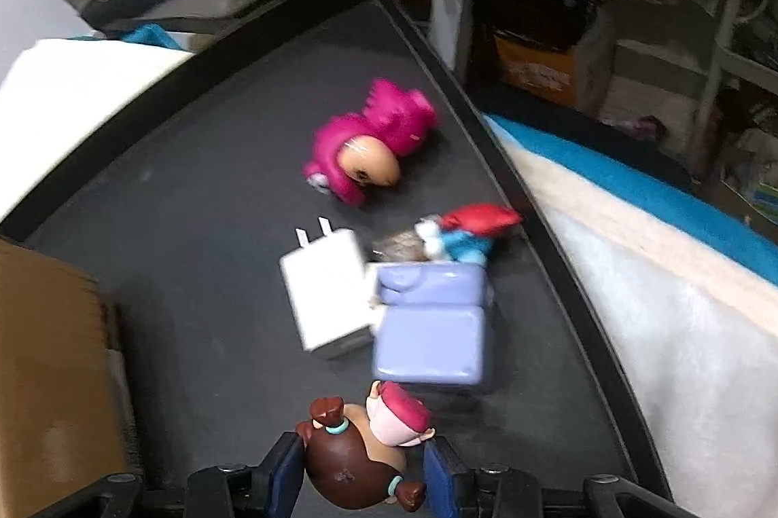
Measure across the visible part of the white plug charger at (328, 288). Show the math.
Actual span ≈ 4.9 cm
Edge pixels: (315, 240), (346, 351)
Span in pixels = √((346 - 315)² + (351 - 240)²) = 115 px
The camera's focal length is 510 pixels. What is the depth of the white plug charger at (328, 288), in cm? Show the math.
Depth = focal length × actual span / span in pixels = 510 × 4.9 / 115 = 21.7 cm
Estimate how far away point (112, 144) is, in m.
0.290
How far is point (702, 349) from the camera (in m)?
0.157
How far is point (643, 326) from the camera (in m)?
0.168
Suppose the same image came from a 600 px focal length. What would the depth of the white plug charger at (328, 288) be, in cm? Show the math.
Depth = focal length × actual span / span in pixels = 600 × 4.9 / 115 = 25.6 cm
